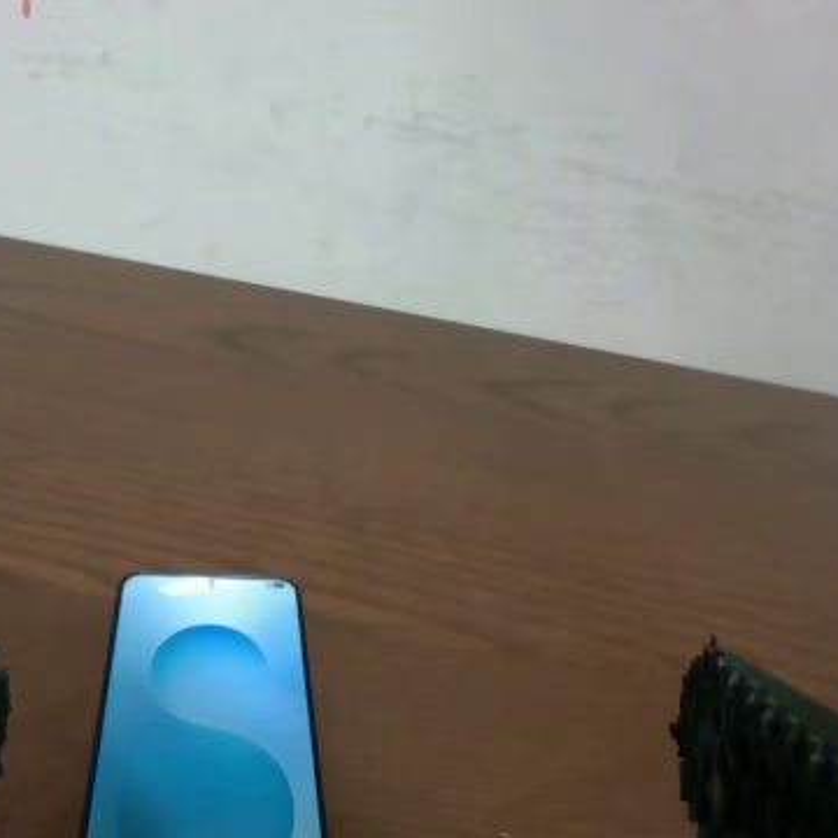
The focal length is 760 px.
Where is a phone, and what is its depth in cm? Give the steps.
Position in the image: (208, 743)
Edges: (103, 705), (310, 705)
Size in the image = 310 - 103 = 207 px
True size ≈ 7.3 cm
Distance from the camera = focal length * true size / size in the image = 760 * 7.3 / 207 = 26.8 cm
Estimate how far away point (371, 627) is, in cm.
32.9
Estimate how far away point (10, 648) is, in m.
0.283
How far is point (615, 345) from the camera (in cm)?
63.7
